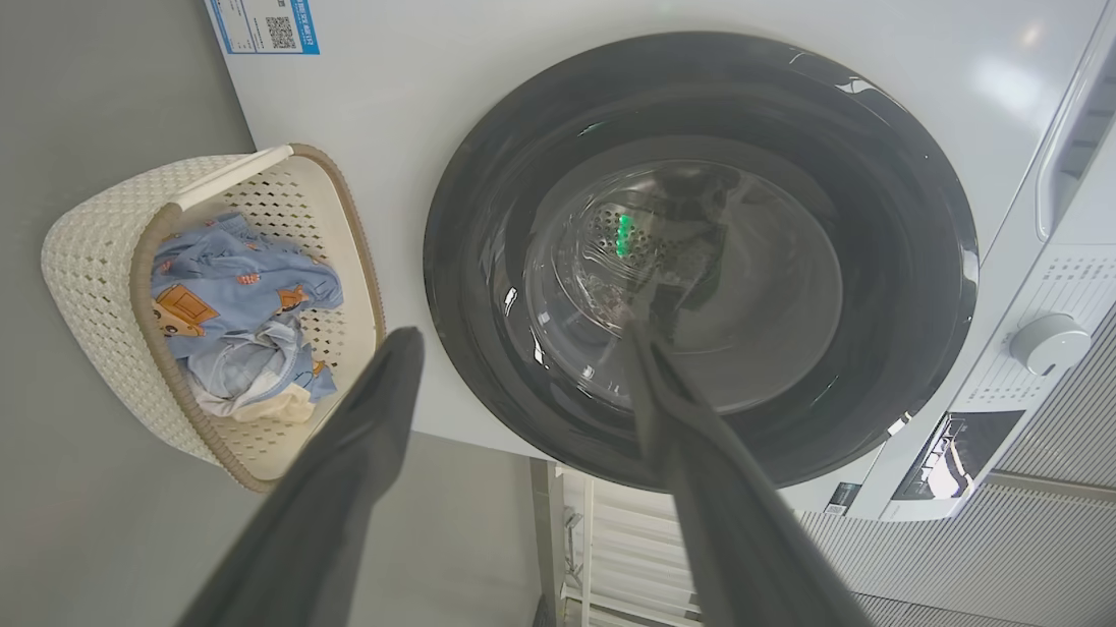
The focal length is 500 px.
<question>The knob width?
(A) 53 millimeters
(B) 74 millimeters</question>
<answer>A</answer>
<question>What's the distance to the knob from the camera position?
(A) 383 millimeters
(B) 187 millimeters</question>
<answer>A</answer>
